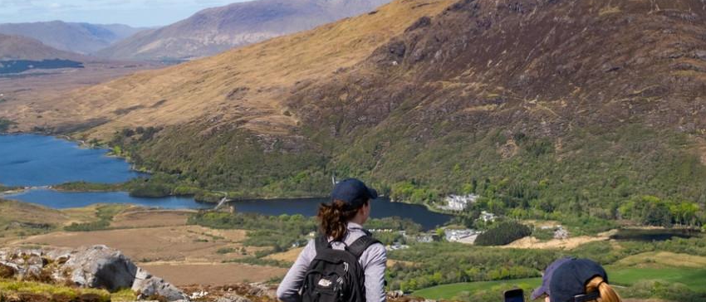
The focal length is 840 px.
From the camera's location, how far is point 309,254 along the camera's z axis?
9.61 m

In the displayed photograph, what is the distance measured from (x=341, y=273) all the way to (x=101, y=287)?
15.5m

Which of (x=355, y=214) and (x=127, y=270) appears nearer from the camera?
(x=355, y=214)

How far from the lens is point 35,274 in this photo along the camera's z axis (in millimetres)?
22961

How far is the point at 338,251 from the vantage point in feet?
30.2

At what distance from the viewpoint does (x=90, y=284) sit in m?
22.9

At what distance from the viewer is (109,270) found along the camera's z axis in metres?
23.7

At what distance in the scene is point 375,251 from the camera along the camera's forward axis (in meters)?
9.21

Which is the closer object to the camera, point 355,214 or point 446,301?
point 355,214

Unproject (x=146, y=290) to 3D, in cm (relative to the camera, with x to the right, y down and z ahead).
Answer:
(-527, 360, 2243)

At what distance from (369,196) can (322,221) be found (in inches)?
24.4

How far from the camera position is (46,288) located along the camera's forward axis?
2019cm

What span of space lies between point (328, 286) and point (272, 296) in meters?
15.9

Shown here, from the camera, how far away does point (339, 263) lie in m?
9.15

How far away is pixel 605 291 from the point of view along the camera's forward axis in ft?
22.1

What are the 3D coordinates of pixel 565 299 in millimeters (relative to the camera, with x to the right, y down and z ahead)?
(1740, 1220, 6799)

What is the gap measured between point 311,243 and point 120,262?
15626 mm

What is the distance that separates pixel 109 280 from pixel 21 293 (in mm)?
5506

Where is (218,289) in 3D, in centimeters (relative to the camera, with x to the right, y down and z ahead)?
(-397, 411, 2569)

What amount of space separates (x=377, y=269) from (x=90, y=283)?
51.1 ft
